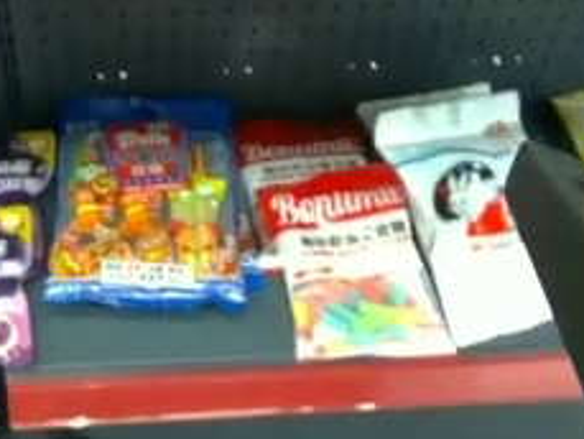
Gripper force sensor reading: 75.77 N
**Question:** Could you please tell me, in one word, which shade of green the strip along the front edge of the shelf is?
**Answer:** Red

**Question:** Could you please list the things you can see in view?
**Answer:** A blue-edged bag of colourful sweets, red and white candy bags, white packets, some purple and yellow packets, and a dark shelf with a red edge.

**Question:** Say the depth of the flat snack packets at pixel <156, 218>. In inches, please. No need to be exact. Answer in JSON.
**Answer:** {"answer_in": 27}

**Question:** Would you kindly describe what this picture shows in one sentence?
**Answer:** The picture shows several bags of packaged sweets and snacks laid out on a dark store shelf in front of a perforated back panel.

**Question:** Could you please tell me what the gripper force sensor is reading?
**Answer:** It reads 75.77 N.

